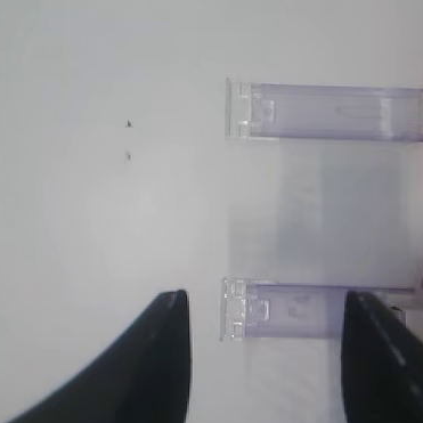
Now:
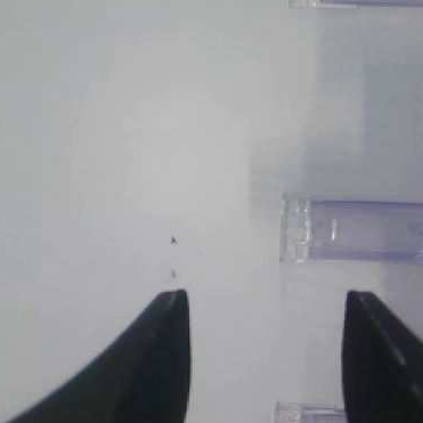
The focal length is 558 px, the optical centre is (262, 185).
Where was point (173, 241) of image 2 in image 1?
[129, 124]
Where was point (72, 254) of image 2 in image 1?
[35, 137]
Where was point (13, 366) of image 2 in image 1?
out of view
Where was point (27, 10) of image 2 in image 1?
out of view
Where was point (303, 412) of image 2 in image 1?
[247, 283]
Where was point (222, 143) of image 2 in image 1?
[175, 36]
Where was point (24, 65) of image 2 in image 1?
out of view
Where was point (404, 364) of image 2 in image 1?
on the gripper
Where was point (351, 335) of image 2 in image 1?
on the gripper
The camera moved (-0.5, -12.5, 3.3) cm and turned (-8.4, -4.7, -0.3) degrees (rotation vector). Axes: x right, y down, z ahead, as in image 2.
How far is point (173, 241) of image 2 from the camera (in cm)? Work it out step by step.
Same point in image 1: (129, 124)
Lens distortion: small
Corrected for the turn = (129, 124) rotated by (8.4, 4.7, 0.3) degrees = (174, 40)
Shift in y = 40 - 241 = -201 px
Pixels from centre = 40 - 185 = -145 px
Depth = (focal length * move down - pixels from centre * move ahead) / shift = (558 * (-12.5) - (-145) * 3.3) / (-201) = (-6975 - (-478.5)) / (-201) = -6496.5 / (-201) = 32.3 cm
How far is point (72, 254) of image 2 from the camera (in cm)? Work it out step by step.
Same point in image 1: (35, 137)
Lens distortion: small
Corrected for the turn = (35, 137) rotated by (8.4, 4.7, 0.3) degrees = (83, 55)
Shift in y = 55 - 254 = -199 px
Pixels from centre = 55 - 185 = -130 px
Depth = (focal length * move down - pixels from centre * move ahead) / shift = (558 * (-12.5) - (-130) * 3.3) / (-199) = (-6975 - (-429)) / (-199) = -6546 / (-199) = 32.9 cm
